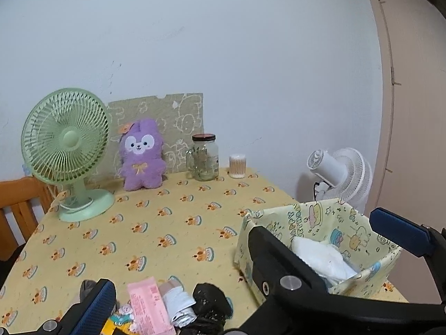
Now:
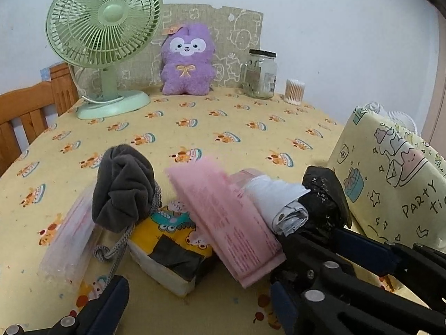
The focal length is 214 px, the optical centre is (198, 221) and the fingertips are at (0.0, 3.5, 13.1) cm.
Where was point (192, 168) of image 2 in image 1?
[135, 284]
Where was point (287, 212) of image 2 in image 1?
[178, 315]
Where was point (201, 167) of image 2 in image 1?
[140, 284]
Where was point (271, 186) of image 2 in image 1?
[177, 297]
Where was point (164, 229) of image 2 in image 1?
[116, 324]
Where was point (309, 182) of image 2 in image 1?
[196, 294]
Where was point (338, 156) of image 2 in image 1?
[239, 252]
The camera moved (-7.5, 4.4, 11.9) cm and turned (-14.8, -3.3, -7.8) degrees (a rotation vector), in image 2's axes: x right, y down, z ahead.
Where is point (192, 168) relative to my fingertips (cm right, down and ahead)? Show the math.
In image 1: (135, 284)
Lens distortion: too large to triangulate
Depth: about 14.5 cm
Right of the camera = (x - centre x) * depth / focal length = (192 - 198) * 14.5 / 214 = -0.4 cm
Down from the camera = (y - centre y) * depth / focal length = (168 - 221) * 14.5 / 214 = -3.6 cm
From the fingertips = (right, down, depth) - fingertips = (-0.4, -3.6, 14.5) - (0.0, 3.5, 13.1) = (-0.4, -7.1, 1.4) cm
Between the fingers? no
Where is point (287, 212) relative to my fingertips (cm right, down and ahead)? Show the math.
In image 1: (178, 315)
Lens distortion: too large to triangulate
Depth: about 12.4 cm
Right of the camera: about 5.5 cm
Down from the camera: about -0.6 cm
From the fingertips = (right, down, depth) - fingertips = (5.5, -0.6, 12.4) - (0.0, 3.5, 13.1) = (5.5, -4.1, -0.7) cm
Between the fingers? no
